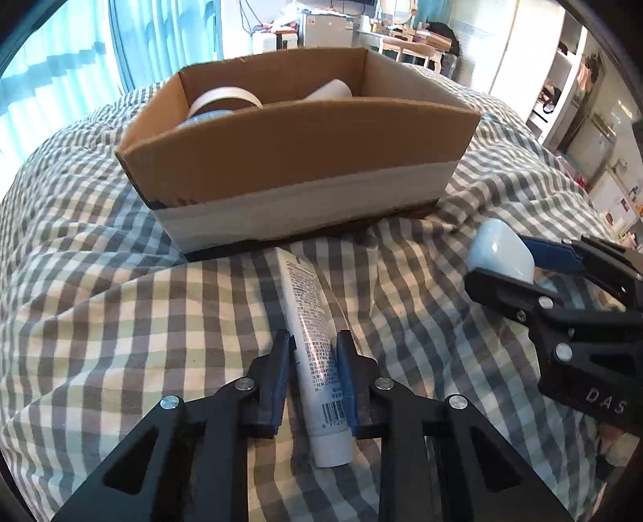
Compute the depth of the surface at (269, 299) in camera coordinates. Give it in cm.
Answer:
It's about 14.2 cm away.
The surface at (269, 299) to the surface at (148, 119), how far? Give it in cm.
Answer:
roughly 14.3 cm
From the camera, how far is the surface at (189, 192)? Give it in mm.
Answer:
Approximately 110 mm.
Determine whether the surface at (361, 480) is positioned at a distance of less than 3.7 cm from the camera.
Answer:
no
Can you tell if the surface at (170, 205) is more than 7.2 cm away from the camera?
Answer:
yes
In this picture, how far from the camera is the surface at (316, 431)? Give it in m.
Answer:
Depth: 0.090 m.
